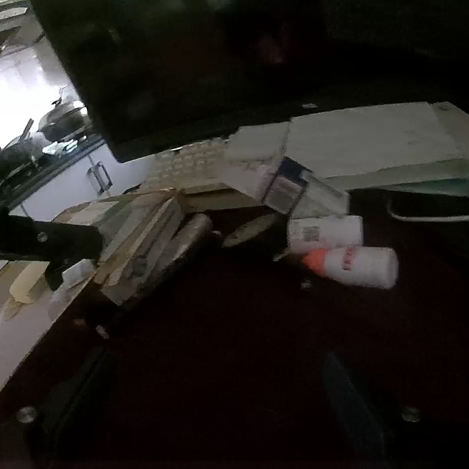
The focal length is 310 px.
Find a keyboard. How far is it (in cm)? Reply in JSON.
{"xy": [188, 167], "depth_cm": 41.7}
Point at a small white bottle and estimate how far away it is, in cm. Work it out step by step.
Pixel: (352, 265)
Opposite edges: (349, 285), (351, 246)
Size in the image = √((351 - 349)² + (285 - 246)²) = 39 px
Real size ≈ 2.5 cm
Depth = focal length · real size / size in the image = 310 · 2.5 / 39 = 19.9 cm
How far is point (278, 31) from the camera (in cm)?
29.3
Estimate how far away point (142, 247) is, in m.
0.274
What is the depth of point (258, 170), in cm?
23.9
